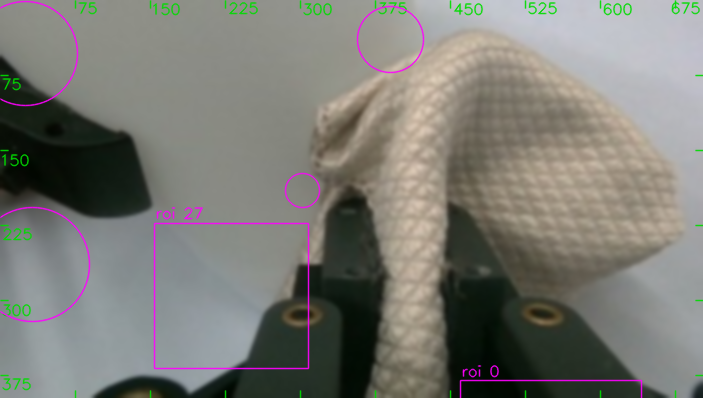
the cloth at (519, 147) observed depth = 0.103 m
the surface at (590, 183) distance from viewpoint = 0.100 m
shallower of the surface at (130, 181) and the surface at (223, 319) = the surface at (130, 181)
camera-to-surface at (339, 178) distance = 0.102 m
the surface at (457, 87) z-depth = 0.091 m
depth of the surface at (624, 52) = 0.179 m
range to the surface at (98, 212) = 0.132 m
